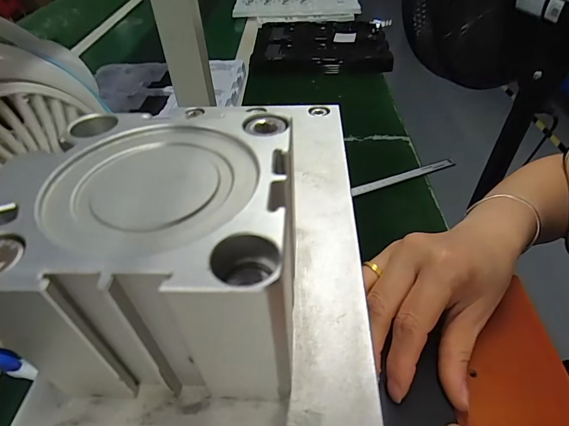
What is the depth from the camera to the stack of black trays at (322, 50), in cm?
92.1
